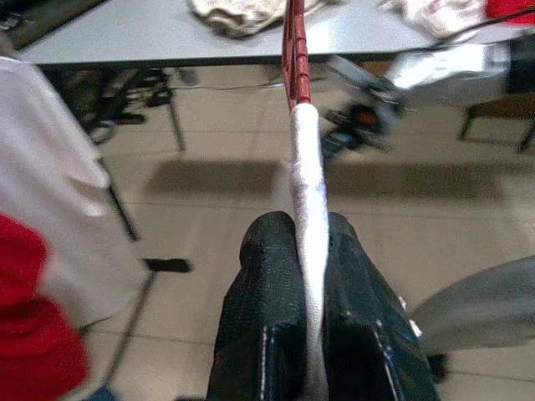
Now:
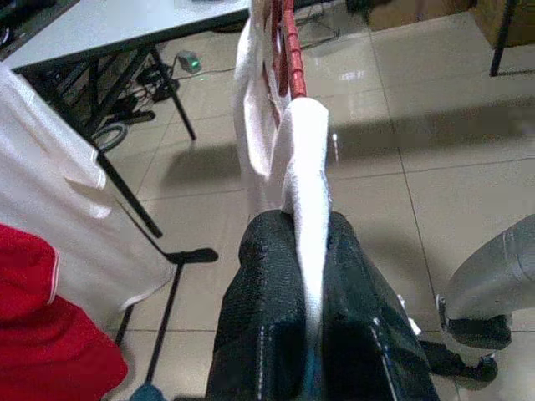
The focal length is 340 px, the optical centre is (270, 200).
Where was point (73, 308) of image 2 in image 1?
[53, 305]
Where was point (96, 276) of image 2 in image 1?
[73, 273]
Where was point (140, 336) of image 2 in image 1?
[103, 340]
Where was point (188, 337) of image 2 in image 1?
[153, 344]
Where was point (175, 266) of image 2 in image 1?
[148, 273]
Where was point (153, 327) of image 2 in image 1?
[118, 333]
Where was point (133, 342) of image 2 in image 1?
[95, 346]
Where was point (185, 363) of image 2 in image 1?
[147, 371]
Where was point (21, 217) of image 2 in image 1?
[14, 207]
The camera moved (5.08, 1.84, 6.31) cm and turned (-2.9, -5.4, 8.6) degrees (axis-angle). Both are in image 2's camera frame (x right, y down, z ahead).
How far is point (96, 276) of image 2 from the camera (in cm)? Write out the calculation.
In image 1: (73, 273)
Lens distortion: small
Without the rotation = (73, 273) rotated by (2.9, 5.4, -8.6) degrees = (126, 277)
Disparity in x = 126 - 96 = 30 px
Pixels from centre = 126 - 270 = -144 px
Depth = (focal length * move right - pixels from centre * move ahead) / disparity = (340 * 5.08 - (-144) * 6.31) / 30 = (1727.2 - (-908.64)) / 30 = 2635.84 / 30 = 87.9 cm
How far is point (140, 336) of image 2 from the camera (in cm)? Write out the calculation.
In image 1: (103, 340)
Lens distortion: small
Without the rotation = (103, 340) rotated by (2.9, 5.4, -8.6) degrees = (164, 335)
Disparity in x = 164 - 140 = 24 px
Pixels from centre = 164 - 270 = -106 px
Depth = (focal length * move right - pixels from centre * move ahead) / disparity = (340 * 5.08 - (-106) * 6.31) / 24 = (1727.2 - (-668.86)) / 24 = 2396.06 / 24 = 99.8 cm
